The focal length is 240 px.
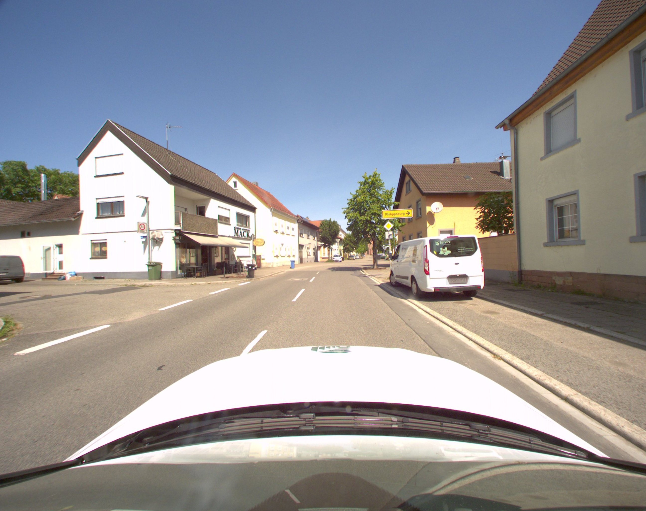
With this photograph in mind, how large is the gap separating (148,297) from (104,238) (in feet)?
37.0

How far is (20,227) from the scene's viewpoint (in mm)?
18285

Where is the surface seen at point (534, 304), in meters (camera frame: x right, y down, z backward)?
(5.37, 1.28, -6.28)

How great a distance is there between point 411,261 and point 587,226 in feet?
16.3

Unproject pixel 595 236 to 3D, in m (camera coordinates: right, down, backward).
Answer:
(7.54, -0.48, -6.80)

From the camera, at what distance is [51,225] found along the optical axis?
17.3 metres

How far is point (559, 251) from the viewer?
7.92m

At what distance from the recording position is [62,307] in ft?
25.1

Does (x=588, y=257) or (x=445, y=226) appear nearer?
(x=588, y=257)

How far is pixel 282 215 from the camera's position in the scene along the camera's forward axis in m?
32.9

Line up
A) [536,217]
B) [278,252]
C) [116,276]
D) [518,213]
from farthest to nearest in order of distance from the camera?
1. [278,252]
2. [116,276]
3. [518,213]
4. [536,217]

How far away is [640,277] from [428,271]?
15.5ft

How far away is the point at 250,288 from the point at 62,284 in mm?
12980

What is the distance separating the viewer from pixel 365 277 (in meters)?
16.0

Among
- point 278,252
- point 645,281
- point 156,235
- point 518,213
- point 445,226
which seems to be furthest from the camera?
point 278,252

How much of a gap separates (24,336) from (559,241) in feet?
45.9

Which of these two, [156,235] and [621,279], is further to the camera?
[156,235]

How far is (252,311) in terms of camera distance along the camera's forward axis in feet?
22.2

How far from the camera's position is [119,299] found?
8.70m

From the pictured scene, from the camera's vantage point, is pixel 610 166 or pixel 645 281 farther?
pixel 610 166

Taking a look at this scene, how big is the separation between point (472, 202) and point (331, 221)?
1117 inches

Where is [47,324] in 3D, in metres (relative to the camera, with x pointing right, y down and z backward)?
(-6.50, 1.62, -5.61)

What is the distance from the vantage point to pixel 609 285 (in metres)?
6.43
